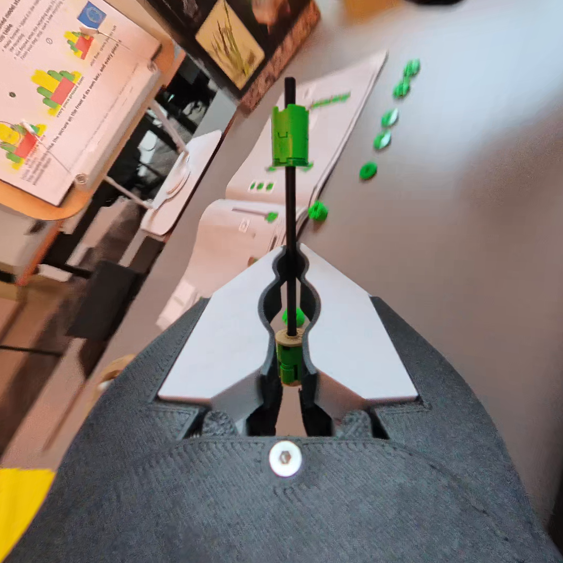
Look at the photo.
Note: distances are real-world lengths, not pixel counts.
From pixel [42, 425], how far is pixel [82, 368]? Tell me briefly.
Just about 5.0 in.
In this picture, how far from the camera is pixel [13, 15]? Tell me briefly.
Roughly 13.4 in from the viewpoint.
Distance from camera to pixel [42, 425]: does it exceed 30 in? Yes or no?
no
